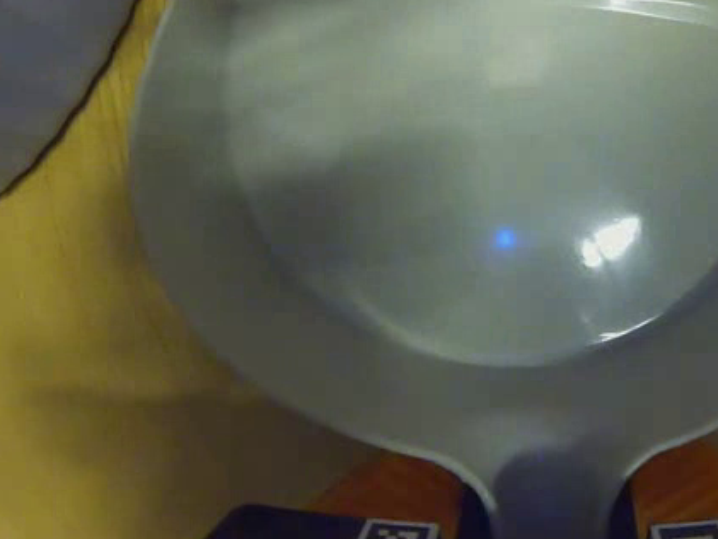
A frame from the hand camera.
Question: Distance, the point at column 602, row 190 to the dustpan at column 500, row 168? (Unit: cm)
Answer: 2.6 cm

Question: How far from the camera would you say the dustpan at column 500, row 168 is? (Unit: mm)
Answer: 127 mm

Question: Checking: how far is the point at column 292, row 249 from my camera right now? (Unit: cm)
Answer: 14.0 cm

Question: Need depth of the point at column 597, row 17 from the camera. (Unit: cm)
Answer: 11.5 cm

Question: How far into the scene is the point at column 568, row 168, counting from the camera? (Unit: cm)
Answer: 12.3 cm

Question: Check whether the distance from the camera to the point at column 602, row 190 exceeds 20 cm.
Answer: no

